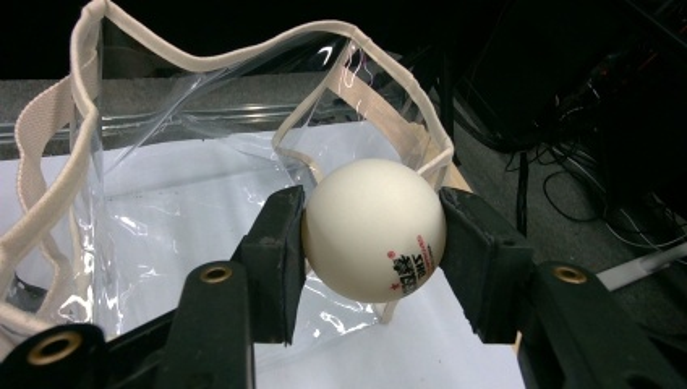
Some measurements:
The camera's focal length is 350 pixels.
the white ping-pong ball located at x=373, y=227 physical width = 36 millimeters
